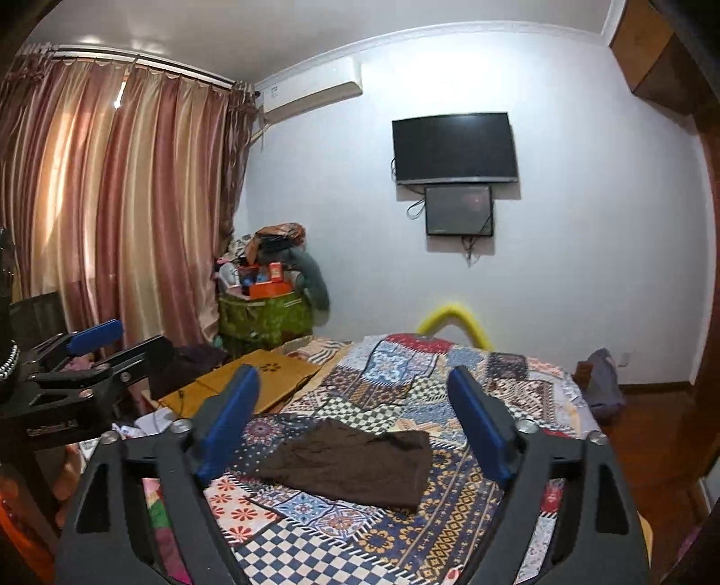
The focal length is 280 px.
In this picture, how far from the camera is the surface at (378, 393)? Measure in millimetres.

800 millimetres from the camera.

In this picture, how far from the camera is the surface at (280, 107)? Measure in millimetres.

1768 millimetres from the camera.

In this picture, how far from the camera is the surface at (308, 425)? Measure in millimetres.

581 millimetres from the camera.

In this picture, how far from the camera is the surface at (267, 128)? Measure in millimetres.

2001 millimetres from the camera.

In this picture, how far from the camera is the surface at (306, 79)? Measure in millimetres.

1598 millimetres from the camera.

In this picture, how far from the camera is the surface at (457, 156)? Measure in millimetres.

1363 millimetres from the camera.

